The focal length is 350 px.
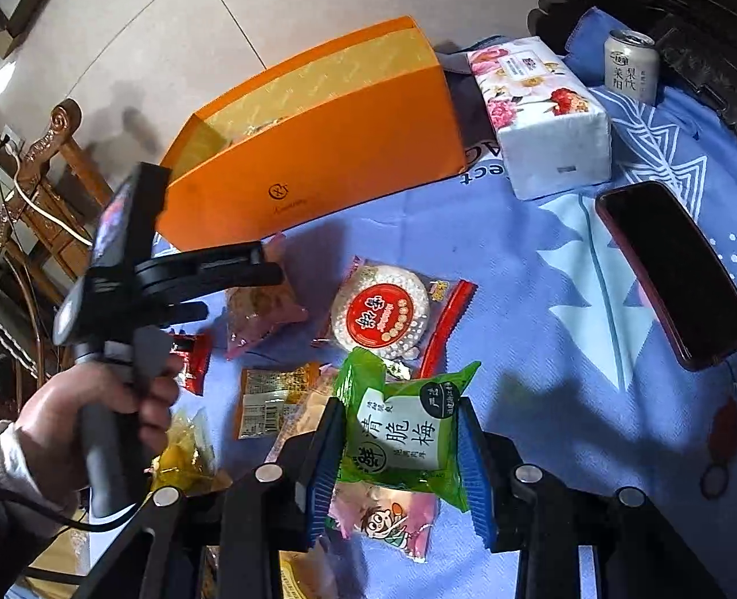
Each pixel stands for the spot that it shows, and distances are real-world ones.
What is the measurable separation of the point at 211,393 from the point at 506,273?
0.280 m

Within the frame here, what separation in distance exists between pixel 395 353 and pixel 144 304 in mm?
163

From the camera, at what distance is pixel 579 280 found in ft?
0.704

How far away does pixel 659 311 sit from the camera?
0.591ft

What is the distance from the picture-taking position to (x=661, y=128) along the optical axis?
23.9 cm

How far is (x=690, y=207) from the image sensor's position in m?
0.201

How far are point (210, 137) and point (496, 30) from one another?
1.462 feet

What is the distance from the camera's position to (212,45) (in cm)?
40.9

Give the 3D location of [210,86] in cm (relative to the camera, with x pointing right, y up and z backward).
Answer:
(-27.5, 36.0, -47.7)

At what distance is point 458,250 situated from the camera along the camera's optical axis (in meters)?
0.274

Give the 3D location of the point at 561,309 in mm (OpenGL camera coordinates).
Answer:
(128, -5, -211)

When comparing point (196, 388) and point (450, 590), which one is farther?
point (196, 388)

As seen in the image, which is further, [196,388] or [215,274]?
[196,388]

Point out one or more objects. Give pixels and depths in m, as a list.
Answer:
- dark phone [674, 271]: 0.184 m
- drink can [631, 65]: 0.232 m
- blue patterned cloth [542, 294]: 0.223 m
- orange box [318, 157]: 0.293 m
- floral tissue pack [548, 117]: 0.203 m
- red wrapper [195, 355]: 0.316 m

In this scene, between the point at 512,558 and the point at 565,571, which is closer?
the point at 565,571

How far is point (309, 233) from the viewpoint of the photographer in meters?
0.357

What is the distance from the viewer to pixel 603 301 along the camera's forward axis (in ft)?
0.659

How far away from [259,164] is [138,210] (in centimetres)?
13.3
